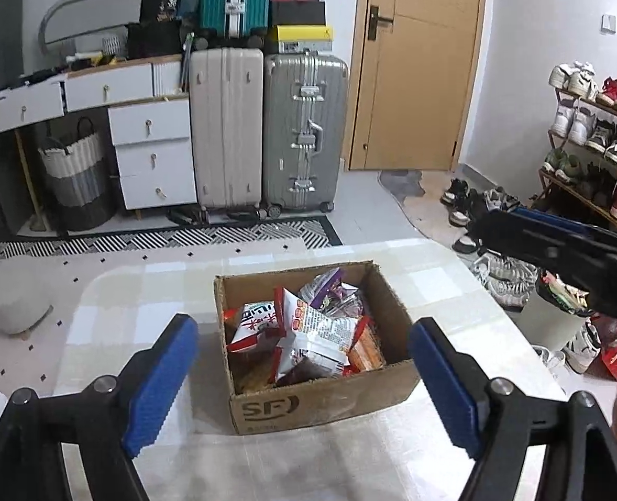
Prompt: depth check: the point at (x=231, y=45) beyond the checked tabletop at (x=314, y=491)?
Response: Yep

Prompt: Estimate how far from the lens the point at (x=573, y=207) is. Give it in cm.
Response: 119 cm

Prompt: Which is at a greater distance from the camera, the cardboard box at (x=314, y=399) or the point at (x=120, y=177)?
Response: The point at (x=120, y=177)

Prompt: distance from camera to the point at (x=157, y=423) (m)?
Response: 0.08 m

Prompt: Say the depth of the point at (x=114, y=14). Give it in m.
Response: 1.06 m

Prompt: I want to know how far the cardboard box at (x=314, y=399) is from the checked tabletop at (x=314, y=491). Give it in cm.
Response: 11 cm

